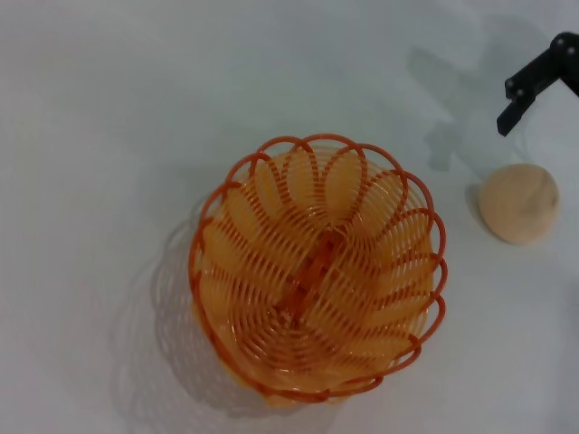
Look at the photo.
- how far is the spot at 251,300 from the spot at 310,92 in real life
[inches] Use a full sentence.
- The straight-line distance between the spot at 310,92 and the spot at 251,300 is 8.1 inches.
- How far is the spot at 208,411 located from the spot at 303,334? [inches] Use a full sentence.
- The segment joining the spot at 208,411 and the spot at 303,334 has a length of 2.4 inches.
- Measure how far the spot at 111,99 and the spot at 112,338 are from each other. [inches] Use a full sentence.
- Measured point to point, the spot at 111,99 and the spot at 112,338 are 6.6 inches apart.
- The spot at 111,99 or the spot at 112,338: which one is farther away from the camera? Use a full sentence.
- Seen from the camera, of the spot at 111,99 and the spot at 112,338 the further one is the spot at 111,99.
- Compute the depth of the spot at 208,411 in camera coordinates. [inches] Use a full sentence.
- The spot at 208,411 appears at a camera distance of 10.9 inches.
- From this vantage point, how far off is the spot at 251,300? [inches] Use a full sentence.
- From the viewpoint of this photo, the spot at 251,300 is 11.7 inches away.
